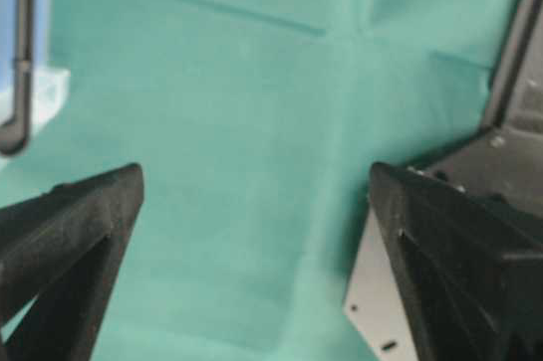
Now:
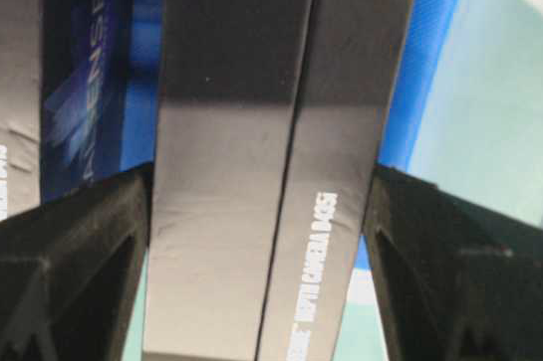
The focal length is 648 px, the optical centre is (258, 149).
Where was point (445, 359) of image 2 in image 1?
on the gripper
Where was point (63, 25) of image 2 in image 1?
out of view
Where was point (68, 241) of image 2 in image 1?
on the gripper
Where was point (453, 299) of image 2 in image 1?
on the gripper
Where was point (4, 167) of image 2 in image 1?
out of view
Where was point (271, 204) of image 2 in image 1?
out of view
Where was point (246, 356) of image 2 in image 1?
out of view
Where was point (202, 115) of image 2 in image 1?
out of view
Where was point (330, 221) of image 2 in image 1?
out of view
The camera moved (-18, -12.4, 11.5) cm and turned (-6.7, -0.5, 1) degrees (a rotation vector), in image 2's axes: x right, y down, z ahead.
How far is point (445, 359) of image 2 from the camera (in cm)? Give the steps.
In image 1: it moves with the camera, so can't triangulate
Estimated depth ~ 10.6 cm
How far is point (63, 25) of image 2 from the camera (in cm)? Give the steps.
In image 1: out of view, so can't triangulate
Estimated depth ~ 15.8 cm
